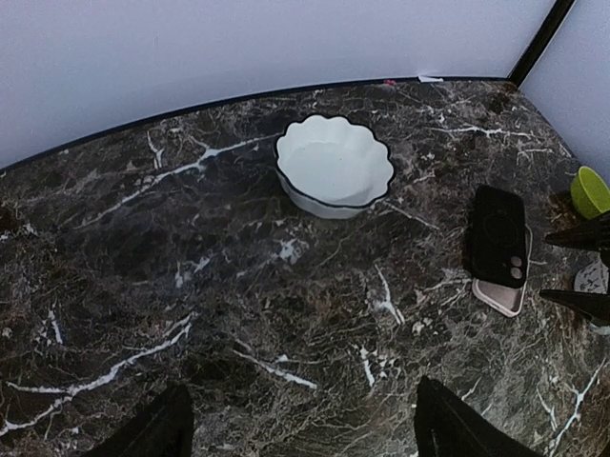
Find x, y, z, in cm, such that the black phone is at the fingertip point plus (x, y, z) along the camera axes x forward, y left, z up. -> (25.1, -24.1, 2.4)
